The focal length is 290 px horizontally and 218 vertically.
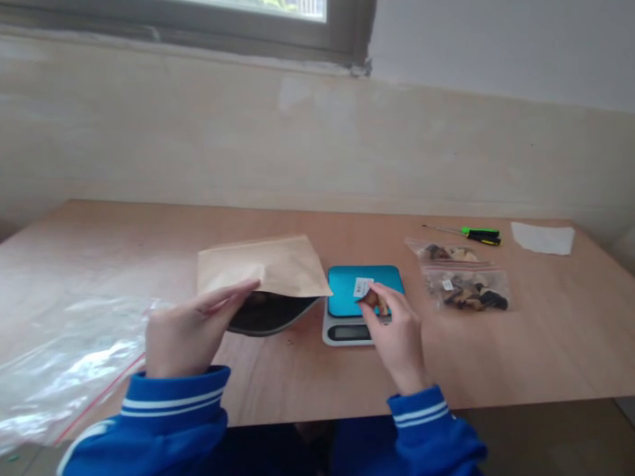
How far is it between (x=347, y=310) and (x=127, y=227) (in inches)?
20.22

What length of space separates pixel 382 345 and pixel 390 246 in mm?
302

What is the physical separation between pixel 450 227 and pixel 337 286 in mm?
362

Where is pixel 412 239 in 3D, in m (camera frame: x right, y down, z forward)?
(0.205, 0.004, 0.602)

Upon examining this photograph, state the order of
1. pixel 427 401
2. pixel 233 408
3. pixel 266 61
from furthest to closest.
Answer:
pixel 266 61 → pixel 233 408 → pixel 427 401

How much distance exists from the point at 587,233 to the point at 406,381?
2.585ft

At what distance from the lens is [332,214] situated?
688 millimetres

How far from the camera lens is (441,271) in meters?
0.507

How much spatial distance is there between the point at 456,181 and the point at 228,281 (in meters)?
0.513

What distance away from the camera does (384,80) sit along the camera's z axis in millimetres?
462

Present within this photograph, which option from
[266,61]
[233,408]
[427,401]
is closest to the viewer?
[427,401]

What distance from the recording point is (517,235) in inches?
24.86

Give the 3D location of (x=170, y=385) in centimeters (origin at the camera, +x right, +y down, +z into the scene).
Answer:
(-11.2, 15.6, 27.1)

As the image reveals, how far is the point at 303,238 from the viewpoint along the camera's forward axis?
572mm

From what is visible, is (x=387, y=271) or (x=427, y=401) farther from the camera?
(x=387, y=271)

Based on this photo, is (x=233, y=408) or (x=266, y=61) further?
(x=266, y=61)

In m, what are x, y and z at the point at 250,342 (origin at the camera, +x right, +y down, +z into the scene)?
(-0.090, 0.197, 0.451)

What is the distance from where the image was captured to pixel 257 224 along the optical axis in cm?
68.1

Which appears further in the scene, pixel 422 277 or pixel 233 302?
pixel 422 277

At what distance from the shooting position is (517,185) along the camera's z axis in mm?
580

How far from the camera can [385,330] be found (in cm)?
33.6

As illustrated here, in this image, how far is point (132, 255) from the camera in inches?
23.84

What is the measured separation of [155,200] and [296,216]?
31.8 cm
